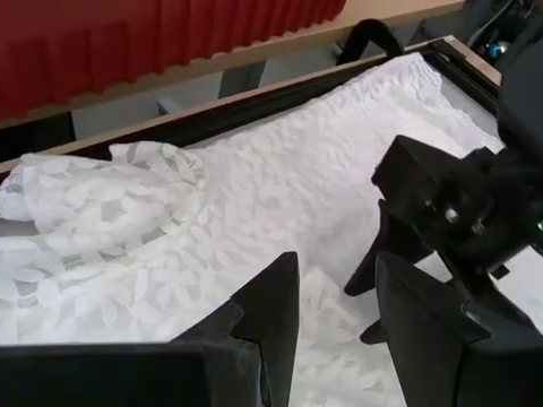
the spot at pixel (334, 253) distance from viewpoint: 12.4 inches
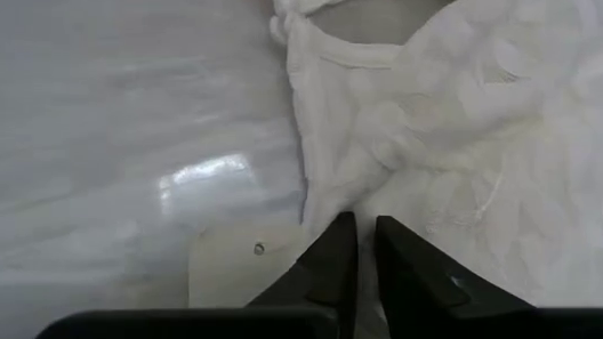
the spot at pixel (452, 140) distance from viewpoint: 4.3 inches
